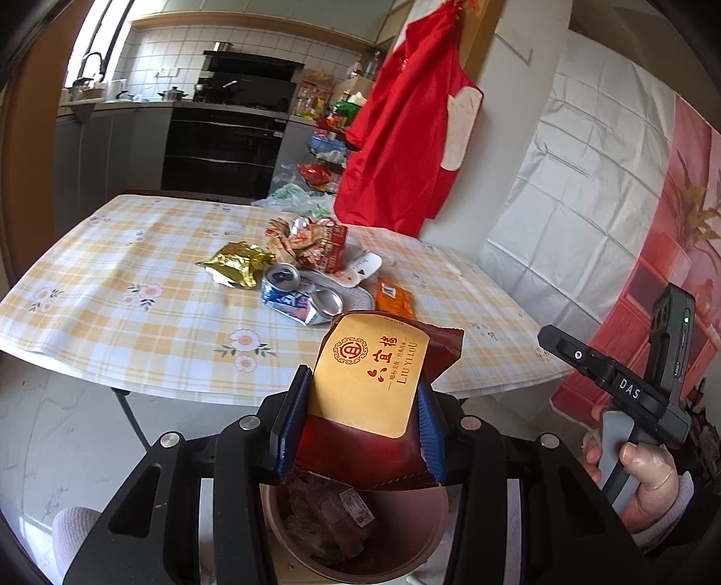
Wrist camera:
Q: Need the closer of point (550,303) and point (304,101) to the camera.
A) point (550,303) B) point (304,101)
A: A
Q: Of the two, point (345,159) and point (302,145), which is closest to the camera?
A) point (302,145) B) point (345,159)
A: B
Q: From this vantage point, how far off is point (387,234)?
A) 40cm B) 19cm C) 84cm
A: C
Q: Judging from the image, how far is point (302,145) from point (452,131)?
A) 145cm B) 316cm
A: A
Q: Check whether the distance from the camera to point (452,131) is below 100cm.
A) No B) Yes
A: B
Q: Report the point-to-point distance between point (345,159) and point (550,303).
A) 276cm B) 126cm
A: B
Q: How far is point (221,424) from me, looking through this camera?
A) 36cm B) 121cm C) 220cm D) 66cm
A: D
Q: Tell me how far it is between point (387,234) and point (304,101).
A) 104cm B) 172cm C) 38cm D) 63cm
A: B
